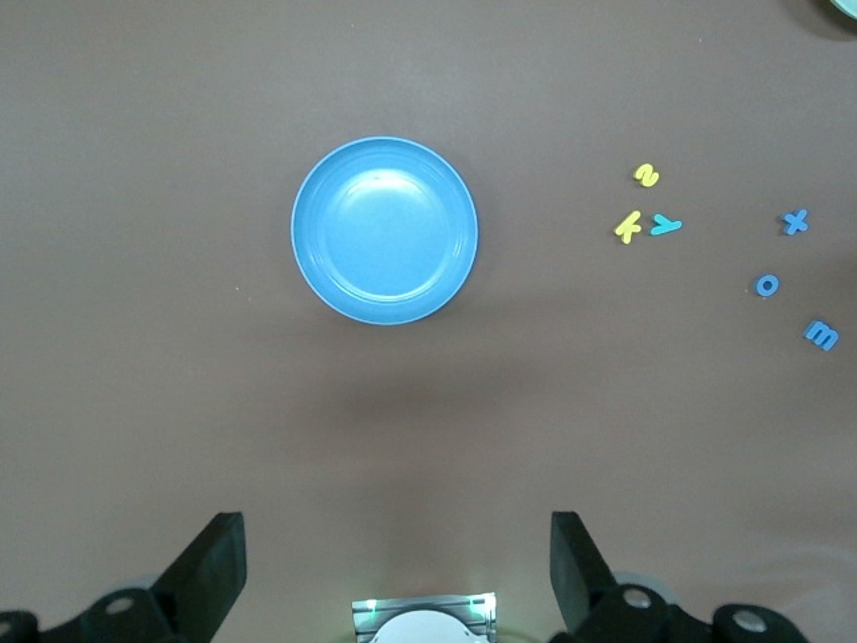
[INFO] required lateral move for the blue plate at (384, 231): left
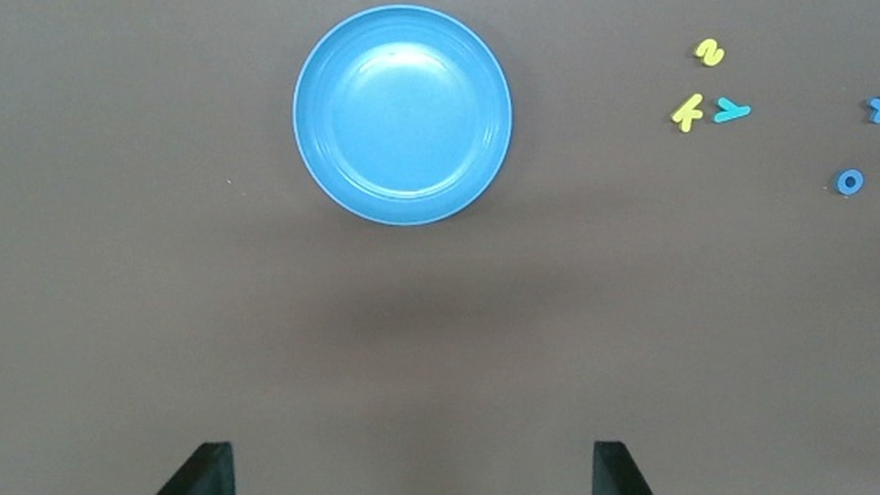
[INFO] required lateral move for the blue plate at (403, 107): left
